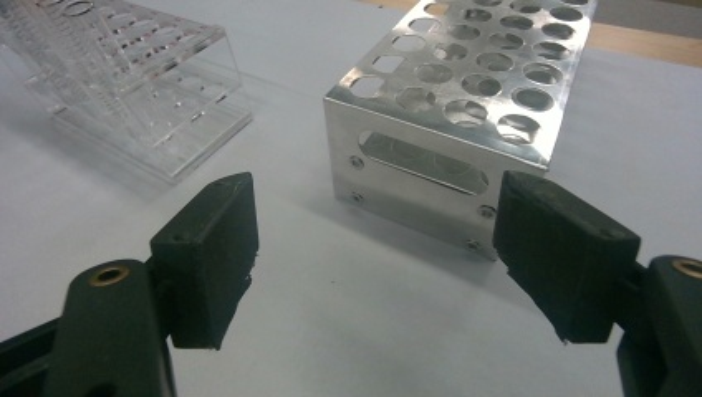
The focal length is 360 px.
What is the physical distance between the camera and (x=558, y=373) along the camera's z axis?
15.7 centimetres

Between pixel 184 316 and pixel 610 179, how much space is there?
0.834ft

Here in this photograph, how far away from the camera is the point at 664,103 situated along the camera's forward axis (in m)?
0.272

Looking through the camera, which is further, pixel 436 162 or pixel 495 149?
pixel 436 162

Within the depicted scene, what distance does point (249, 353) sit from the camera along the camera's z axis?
169 millimetres

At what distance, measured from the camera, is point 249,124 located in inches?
10.92

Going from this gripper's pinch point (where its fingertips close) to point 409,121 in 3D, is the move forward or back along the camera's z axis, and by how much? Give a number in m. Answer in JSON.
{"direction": "forward", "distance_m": 0.044}

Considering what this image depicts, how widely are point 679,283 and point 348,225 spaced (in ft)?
0.534

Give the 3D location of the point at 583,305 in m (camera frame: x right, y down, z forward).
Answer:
(0.047, 0.022, 0.073)

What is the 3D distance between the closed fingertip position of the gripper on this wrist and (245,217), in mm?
41

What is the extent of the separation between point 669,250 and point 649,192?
0.139 feet

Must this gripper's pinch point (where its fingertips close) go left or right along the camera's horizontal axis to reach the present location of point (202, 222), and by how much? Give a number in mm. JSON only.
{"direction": "left", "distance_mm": 40}

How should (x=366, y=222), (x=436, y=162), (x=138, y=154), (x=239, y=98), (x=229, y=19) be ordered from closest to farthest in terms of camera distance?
(x=436, y=162) → (x=366, y=222) → (x=138, y=154) → (x=239, y=98) → (x=229, y=19)

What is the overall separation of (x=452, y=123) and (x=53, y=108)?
0.322 meters

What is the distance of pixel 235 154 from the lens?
0.257 m

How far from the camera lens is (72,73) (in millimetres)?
211

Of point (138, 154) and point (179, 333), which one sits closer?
point (179, 333)

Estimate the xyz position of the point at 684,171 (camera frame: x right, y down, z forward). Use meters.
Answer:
(0.214, -0.017, 0.229)

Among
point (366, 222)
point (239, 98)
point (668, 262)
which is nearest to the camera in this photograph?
point (668, 262)

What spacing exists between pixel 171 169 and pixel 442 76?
0.597 feet

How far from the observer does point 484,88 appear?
16.9 cm

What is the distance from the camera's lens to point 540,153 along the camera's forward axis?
0.141 meters

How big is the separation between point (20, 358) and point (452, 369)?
151 millimetres

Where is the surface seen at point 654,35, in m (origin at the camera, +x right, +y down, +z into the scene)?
(0.316, -0.169, 0.372)

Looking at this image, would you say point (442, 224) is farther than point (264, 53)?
No

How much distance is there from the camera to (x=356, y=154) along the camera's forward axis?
188mm

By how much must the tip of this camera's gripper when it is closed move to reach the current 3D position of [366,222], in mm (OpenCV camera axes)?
(1, 8, 102)
